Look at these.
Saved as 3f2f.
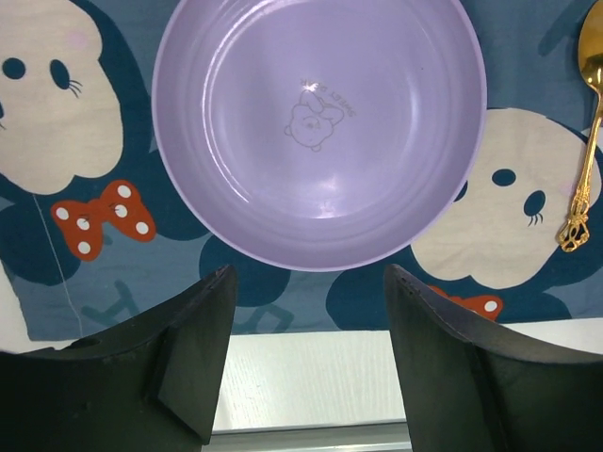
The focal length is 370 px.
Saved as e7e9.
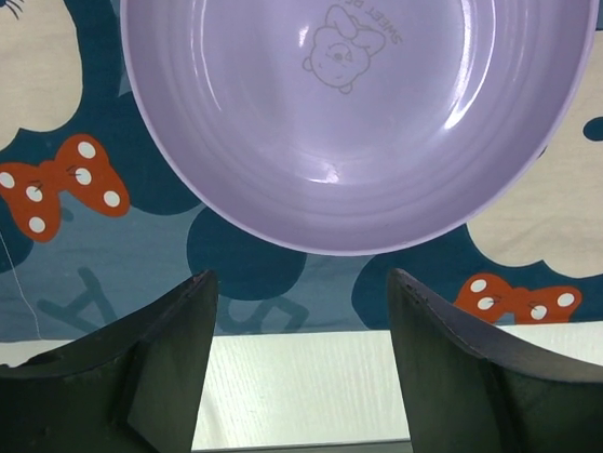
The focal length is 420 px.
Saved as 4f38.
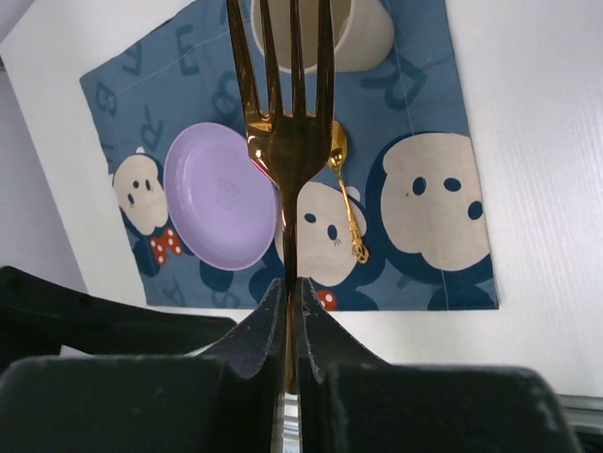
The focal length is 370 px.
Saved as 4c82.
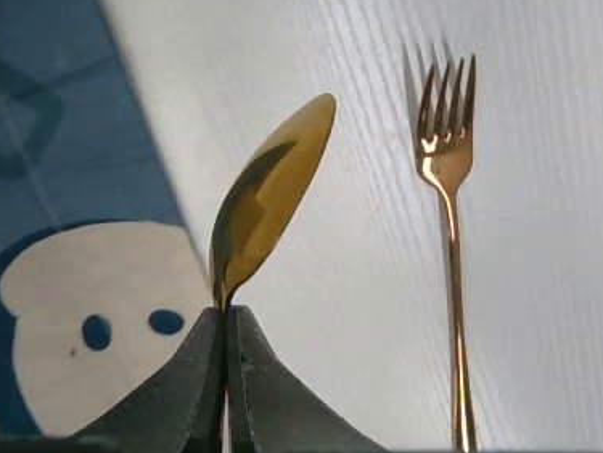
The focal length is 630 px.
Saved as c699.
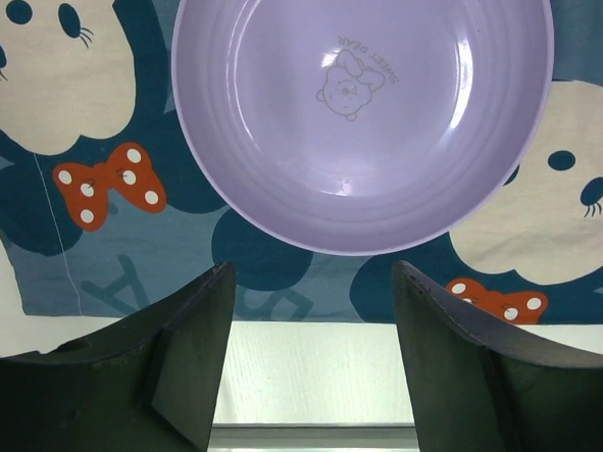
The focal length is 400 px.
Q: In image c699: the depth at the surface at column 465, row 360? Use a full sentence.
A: From where the picture was taken, the surface at column 465, row 360 is about 0.077 m away.
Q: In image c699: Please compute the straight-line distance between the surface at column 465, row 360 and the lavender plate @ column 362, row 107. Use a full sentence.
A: The Euclidean distance from the surface at column 465, row 360 to the lavender plate @ column 362, row 107 measures 0.185 m.
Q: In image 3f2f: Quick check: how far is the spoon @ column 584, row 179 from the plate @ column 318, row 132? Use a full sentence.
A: The Euclidean distance from the spoon @ column 584, row 179 to the plate @ column 318, row 132 measures 0.183 m.
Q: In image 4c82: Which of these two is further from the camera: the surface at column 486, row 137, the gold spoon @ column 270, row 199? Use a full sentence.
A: Of the surface at column 486, row 137 and the gold spoon @ column 270, row 199, the one farther from the camera is the surface at column 486, row 137.
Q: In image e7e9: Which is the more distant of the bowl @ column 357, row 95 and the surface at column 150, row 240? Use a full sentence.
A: Depth comparison of the bowl @ column 357, row 95 and the surface at column 150, row 240: the farther is the surface at column 150, row 240.
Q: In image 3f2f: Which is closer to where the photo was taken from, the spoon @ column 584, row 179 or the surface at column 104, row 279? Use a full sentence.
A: Looking at the spoon @ column 584, row 179 and the surface at column 104, row 279, the camera sits closer to the spoon @ column 584, row 179.
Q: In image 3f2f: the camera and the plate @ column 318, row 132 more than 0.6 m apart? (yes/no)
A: No.
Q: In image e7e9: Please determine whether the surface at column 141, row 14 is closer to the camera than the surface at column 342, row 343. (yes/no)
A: Yes.
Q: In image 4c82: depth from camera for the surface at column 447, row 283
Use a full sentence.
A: The surface at column 447, row 283 appears at a camera distance of 0.293 m.
